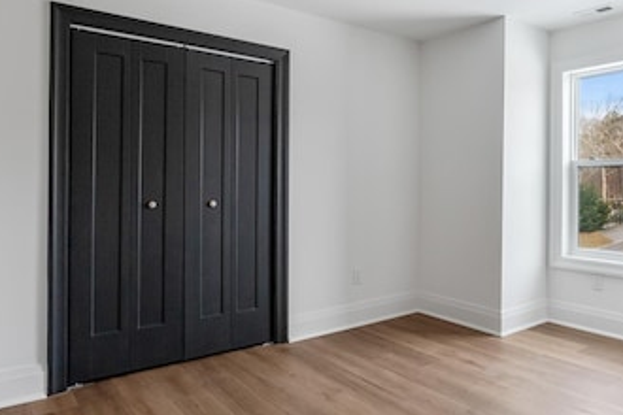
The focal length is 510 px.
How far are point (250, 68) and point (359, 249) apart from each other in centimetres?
166

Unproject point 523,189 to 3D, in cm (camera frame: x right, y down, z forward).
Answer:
(172, -14, 386)

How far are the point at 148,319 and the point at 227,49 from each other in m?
1.82

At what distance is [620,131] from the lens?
11.7 ft

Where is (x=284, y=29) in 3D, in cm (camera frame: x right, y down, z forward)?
(-16, -133, 388)

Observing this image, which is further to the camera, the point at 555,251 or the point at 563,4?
the point at 555,251

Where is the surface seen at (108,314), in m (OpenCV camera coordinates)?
(-1.13, 0.61, 3.38)

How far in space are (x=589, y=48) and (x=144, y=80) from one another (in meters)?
3.23

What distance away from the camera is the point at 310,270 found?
4075 millimetres

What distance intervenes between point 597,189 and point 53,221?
372 cm

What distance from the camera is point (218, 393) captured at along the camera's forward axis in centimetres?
306

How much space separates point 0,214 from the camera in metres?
3.10

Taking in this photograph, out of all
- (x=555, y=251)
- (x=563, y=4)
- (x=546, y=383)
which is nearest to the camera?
(x=546, y=383)

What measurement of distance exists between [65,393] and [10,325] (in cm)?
47

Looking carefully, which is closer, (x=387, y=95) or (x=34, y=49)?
(x=34, y=49)

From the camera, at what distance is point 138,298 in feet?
11.4

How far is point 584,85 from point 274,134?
2.54 metres

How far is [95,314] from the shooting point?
3341 mm

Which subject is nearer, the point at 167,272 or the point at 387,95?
the point at 167,272

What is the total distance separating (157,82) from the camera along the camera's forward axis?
3.44 meters

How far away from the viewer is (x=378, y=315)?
14.3 feet

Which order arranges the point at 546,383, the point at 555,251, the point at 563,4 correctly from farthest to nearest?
the point at 555,251 > the point at 563,4 > the point at 546,383

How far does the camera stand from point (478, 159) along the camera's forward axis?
3.93 meters
